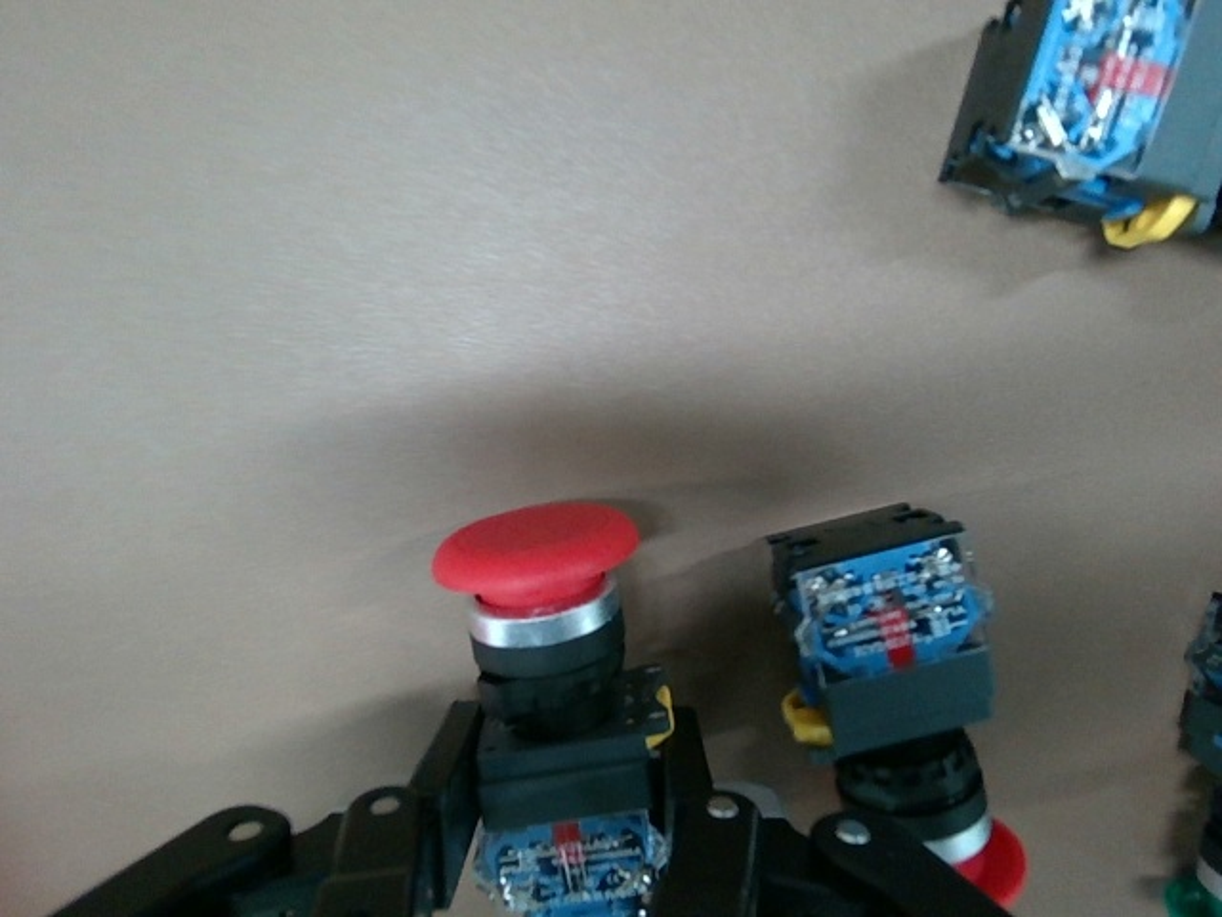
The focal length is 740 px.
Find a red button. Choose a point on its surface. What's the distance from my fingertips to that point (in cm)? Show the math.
Where the fingertips would meet: pixel (570, 746), depth ≈ 16.4 cm
Red button: pixel (531, 562), depth ≈ 13.6 cm
Forward = object depth − fingertip depth = 13.6 − 16.4 = -2.8 cm
Right of the fingertips ≈ -0.5 cm
Down from the fingertips ≈ -4.5 cm
Straight-line distance = √(forward² + right² + down²) = √((-2.8)² + (-0.5)² + (-4.5)²) = 5.3 cm
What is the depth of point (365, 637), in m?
0.16
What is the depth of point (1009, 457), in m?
0.16
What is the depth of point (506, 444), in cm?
15.8
